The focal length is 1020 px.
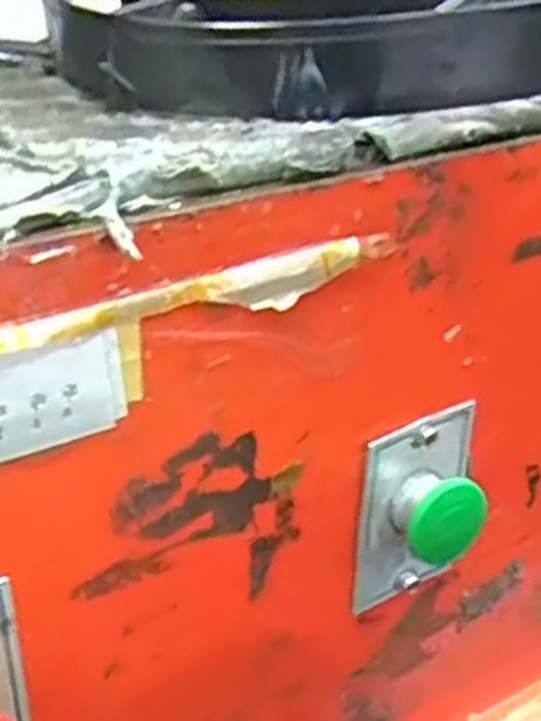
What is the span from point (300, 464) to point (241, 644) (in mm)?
82

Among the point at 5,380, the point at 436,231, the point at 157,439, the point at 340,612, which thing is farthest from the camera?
the point at 340,612

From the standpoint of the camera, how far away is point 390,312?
1.261ft

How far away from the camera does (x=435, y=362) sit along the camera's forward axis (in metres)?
0.41

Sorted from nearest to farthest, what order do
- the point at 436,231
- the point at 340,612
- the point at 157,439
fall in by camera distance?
the point at 157,439
the point at 436,231
the point at 340,612

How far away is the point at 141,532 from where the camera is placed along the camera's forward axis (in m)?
0.35

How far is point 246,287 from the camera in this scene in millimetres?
336

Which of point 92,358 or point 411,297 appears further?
point 411,297

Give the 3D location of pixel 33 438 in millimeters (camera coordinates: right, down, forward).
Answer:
(-73, 24, 309)

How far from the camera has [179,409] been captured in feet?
1.12

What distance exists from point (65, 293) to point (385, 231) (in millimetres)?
124

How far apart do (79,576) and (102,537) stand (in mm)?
17

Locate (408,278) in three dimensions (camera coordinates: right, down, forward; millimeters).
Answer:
(51, -30, 383)

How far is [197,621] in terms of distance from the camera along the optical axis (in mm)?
389

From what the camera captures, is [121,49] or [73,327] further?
[121,49]

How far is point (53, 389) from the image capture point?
1.009 ft

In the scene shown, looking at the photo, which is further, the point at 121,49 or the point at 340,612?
the point at 340,612

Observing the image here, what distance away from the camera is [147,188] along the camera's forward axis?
0.31 m

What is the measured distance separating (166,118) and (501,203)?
5.22 inches

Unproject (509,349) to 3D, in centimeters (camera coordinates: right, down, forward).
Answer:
(10.2, -0.4, 44.1)

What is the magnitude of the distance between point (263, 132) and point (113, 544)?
14.8 cm

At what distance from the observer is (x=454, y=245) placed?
39.2cm

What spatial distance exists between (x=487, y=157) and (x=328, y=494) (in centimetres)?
14.1
